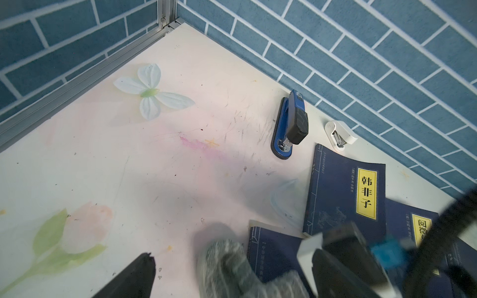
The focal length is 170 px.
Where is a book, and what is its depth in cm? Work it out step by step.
Position in the image: (346, 193)
Endpoints: (309, 188), (384, 200)
Size in the image = √((384 - 309)² + (200 - 188)²) = 76 px
Real size ≈ 13.3 cm
Distance from the camera = focal length · real size / size in the image = 170 · 13.3 / 76 = 29.8 cm
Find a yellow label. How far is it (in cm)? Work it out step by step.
Position in the image: (366, 195)
Endpoints: (366, 216), (367, 170)
Size in the image = √((367 - 366)² + (216 - 170)²) = 46 px
Real size ≈ 8.4 cm
Distance from the camera = focal length · real size / size in the image = 170 · 8.4 / 46 = 31.0 cm
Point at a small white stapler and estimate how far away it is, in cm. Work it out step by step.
Position in the image: (340, 133)
Endpoints: (327, 123), (347, 143)
Size in the image = √((347 - 327)² + (143 - 123)²) = 28 px
Real size ≈ 5.8 cm
Distance from the camera = focal length · real size / size in the image = 170 · 5.8 / 28 = 35.2 cm
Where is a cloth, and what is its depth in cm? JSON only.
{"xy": [227, 277], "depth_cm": 17.8}
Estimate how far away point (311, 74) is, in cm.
40.5
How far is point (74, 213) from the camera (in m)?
0.172
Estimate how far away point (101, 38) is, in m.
0.298
